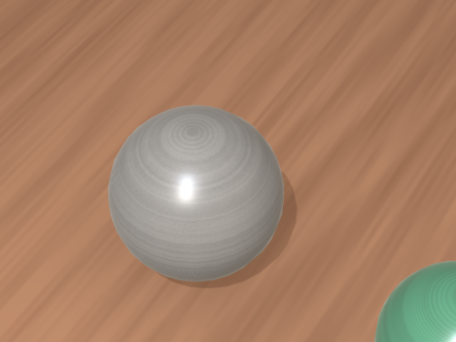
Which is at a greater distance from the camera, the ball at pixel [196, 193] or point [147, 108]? Point [147, 108].
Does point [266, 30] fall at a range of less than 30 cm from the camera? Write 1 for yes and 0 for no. 0
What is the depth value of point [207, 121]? Roughly 34.9 cm.
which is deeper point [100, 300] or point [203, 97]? Point [203, 97].
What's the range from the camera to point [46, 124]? Roughly 44.2 cm.
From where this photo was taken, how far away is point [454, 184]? Roughly 41.4 cm.
